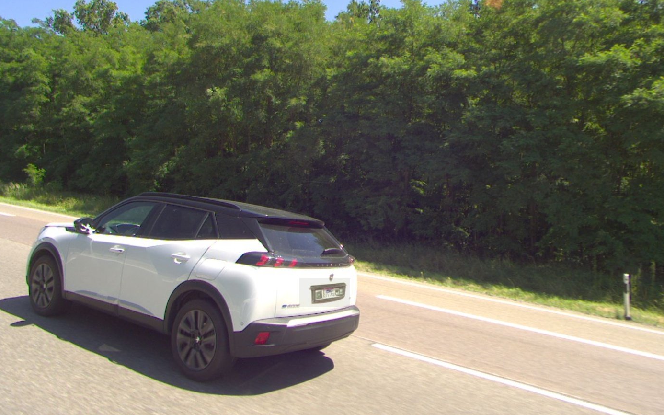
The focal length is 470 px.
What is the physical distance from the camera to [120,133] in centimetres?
3550

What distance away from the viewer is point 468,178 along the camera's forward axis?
19.4 meters

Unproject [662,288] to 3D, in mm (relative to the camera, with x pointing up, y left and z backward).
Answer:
(-2702, -11465, -15688)

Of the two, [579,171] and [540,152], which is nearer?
[579,171]

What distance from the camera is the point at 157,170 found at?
3114cm

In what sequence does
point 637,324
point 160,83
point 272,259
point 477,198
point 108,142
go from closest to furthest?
point 272,259 < point 637,324 < point 477,198 < point 160,83 < point 108,142

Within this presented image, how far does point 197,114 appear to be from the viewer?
2818cm

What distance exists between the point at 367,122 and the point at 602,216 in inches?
432

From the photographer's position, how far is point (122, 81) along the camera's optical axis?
39148 mm

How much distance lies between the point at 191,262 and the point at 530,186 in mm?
16875

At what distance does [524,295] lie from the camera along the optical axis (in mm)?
14291

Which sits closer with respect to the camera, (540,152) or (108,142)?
(540,152)

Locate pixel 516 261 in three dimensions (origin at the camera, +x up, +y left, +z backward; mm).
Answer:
(-2320, -8160, -20423)

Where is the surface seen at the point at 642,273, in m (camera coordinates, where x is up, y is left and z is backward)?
(-2.45, -11.97, -17.49)

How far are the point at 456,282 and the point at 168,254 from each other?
41.5 feet

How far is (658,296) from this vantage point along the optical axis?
14.7 m

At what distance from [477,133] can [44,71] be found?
4067cm

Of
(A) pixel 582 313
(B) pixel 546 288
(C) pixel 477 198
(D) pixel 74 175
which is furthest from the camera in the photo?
(D) pixel 74 175

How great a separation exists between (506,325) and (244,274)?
6479 mm

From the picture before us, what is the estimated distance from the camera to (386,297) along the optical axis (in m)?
3.31

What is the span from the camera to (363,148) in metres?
22.5

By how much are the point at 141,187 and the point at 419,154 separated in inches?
802

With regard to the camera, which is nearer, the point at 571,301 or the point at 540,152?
the point at 571,301
